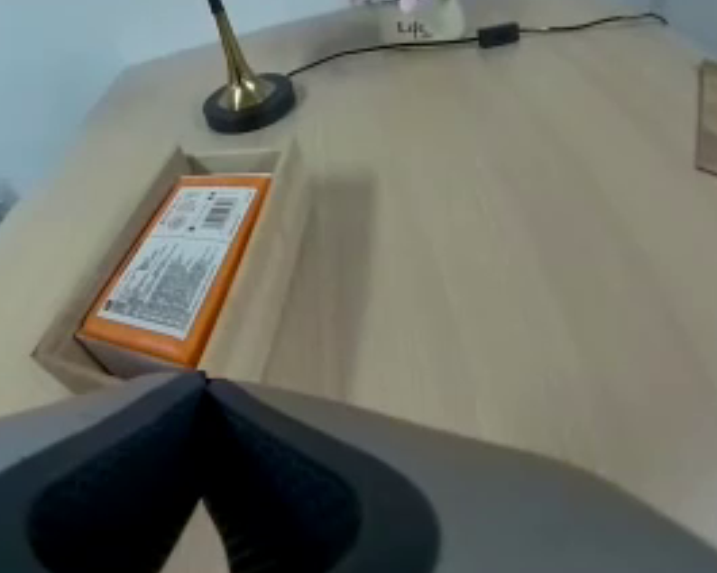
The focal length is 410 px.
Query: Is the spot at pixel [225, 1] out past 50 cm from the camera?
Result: Yes
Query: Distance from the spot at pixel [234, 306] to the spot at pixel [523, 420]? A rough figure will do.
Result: 18 cm
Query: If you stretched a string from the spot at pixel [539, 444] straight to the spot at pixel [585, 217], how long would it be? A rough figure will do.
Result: 18 cm
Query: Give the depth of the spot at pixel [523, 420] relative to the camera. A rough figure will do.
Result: 24 cm
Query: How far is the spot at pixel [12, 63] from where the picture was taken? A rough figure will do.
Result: 68 cm
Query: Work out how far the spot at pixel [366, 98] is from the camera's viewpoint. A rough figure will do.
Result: 48 cm
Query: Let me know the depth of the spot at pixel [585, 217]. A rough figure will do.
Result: 32 cm
